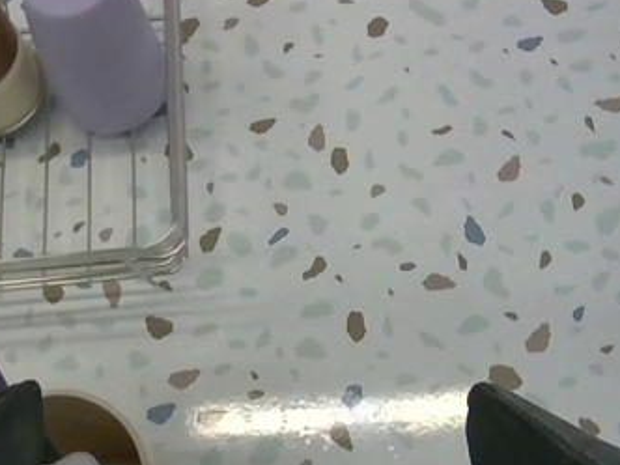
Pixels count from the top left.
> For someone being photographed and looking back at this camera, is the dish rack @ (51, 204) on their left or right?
right
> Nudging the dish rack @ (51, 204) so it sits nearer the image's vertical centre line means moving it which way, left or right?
right
